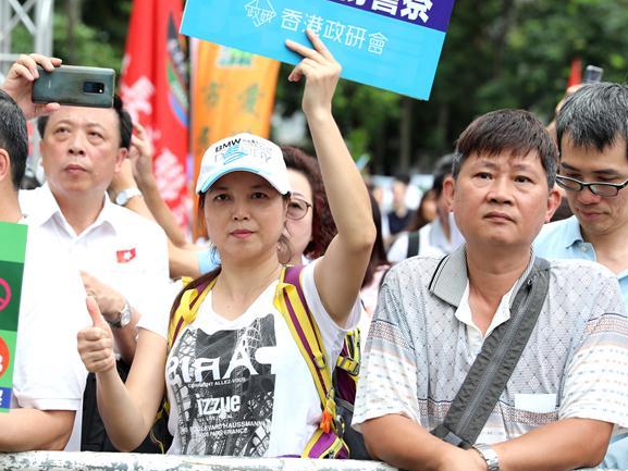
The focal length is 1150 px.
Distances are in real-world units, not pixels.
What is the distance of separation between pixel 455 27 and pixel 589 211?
89.8 ft

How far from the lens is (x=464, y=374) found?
266 centimetres

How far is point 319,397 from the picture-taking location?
2.84 meters

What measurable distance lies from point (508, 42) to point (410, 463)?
94.1 ft

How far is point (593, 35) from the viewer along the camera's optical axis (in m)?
25.9

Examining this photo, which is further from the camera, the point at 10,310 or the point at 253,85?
the point at 253,85

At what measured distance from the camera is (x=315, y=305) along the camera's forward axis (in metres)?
2.87

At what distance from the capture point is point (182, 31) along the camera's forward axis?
295 centimetres

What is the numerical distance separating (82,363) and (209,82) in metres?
4.78

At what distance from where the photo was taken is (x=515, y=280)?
2753 millimetres

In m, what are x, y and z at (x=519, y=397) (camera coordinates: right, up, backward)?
(0.47, -0.37, -2.63)

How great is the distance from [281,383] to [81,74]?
1.08 m

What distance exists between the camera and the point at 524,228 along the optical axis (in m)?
2.69

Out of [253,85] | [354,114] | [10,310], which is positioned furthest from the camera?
[354,114]

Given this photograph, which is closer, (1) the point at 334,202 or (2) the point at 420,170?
(1) the point at 334,202

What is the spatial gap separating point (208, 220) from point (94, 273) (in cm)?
81

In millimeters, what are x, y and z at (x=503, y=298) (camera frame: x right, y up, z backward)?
(442, -148, -2712)

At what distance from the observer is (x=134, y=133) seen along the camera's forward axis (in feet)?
15.0

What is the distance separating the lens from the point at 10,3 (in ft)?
34.1

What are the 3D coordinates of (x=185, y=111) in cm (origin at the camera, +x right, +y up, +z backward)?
(-84, 81, -750)

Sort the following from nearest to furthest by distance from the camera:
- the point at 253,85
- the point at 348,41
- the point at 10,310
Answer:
1. the point at 10,310
2. the point at 348,41
3. the point at 253,85

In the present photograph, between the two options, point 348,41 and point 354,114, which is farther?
point 354,114

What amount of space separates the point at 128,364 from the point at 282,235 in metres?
0.61
